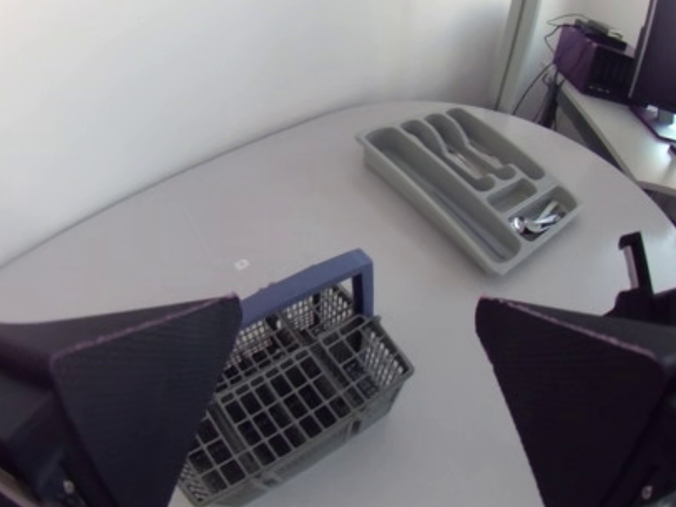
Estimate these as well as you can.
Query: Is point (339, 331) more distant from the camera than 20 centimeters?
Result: Yes
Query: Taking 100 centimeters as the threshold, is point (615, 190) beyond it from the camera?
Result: No
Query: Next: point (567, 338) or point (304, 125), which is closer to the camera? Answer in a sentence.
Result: From the camera's viewpoint, the closer of point (567, 338) and point (304, 125) is point (567, 338).
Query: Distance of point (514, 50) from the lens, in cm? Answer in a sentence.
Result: Measured from the camera, point (514, 50) is 76.3 centimeters away.
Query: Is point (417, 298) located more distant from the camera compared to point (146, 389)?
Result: Yes
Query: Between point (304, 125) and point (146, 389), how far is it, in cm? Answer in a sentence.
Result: The direct distance between point (146, 389) and point (304, 125) works out to 77.7 centimeters.
